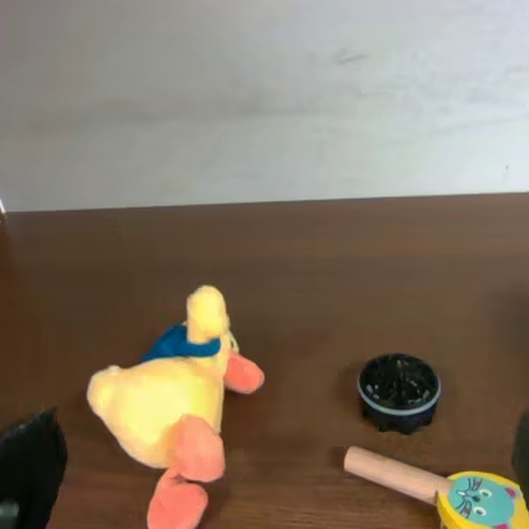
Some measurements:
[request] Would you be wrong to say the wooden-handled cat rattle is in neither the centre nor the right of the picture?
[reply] Yes.
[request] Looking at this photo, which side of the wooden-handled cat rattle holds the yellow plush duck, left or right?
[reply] Left.
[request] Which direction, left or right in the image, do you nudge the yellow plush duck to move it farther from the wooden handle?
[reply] Left.
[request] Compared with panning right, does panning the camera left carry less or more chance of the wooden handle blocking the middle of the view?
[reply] Less.
